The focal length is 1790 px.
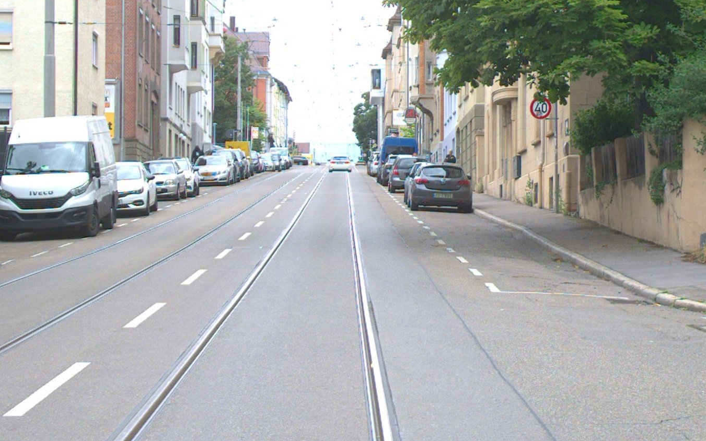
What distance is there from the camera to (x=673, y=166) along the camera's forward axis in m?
30.9

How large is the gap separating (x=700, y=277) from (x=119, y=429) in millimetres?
15198

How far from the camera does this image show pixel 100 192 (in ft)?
123

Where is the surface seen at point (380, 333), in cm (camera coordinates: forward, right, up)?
(1693, 26, -106)

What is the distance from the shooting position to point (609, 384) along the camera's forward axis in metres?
13.0

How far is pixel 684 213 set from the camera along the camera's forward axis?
30.0 metres

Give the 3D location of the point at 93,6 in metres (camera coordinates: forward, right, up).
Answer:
(64.53, -9.35, 7.66)

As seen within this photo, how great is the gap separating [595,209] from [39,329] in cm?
2587

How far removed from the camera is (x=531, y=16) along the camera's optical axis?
3055 cm

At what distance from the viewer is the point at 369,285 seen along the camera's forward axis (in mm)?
23218

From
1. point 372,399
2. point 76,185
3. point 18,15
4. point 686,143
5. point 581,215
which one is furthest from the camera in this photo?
point 18,15

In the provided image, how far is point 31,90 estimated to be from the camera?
6317 centimetres

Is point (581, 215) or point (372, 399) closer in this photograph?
point (372, 399)

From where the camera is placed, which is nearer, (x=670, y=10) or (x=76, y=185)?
(x=670, y=10)

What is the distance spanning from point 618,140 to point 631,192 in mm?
3703

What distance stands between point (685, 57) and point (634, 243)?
397 centimetres

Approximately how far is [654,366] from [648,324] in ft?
14.1

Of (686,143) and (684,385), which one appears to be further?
(686,143)

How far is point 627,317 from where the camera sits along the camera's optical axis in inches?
753

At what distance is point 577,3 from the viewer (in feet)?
98.6

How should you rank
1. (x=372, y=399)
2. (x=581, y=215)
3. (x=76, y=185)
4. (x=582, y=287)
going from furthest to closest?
1. (x=581, y=215)
2. (x=76, y=185)
3. (x=582, y=287)
4. (x=372, y=399)

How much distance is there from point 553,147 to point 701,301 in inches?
1161

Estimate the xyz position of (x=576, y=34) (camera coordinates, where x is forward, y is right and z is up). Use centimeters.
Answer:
(3186, 399, 330)
